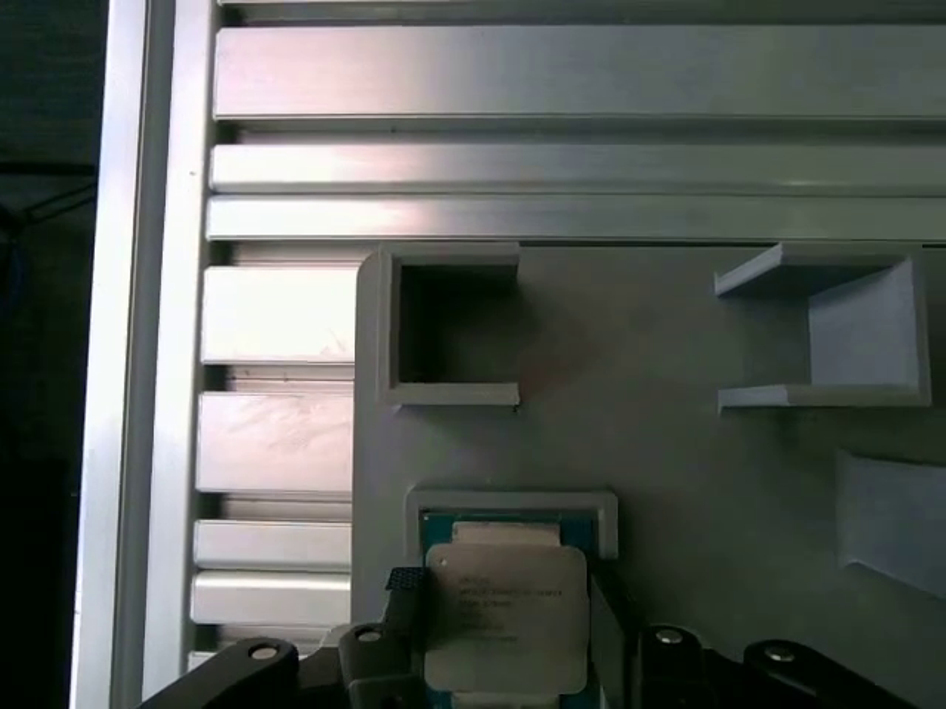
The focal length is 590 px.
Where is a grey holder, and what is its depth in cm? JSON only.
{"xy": [859, 294], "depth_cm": 14.9}
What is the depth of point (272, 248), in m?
0.189
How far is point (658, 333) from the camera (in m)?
0.174
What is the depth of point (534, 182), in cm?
18.6
